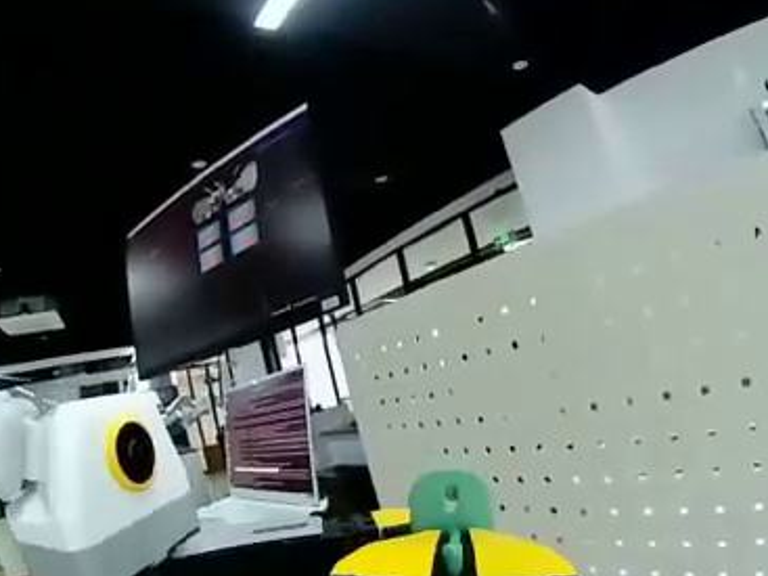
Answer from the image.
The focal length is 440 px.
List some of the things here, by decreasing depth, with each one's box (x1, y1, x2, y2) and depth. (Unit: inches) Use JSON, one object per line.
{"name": "laptop", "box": [180, 367, 322, 555], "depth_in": 29.1}
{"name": "large black monitor", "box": [126, 107, 343, 377], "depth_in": 27.0}

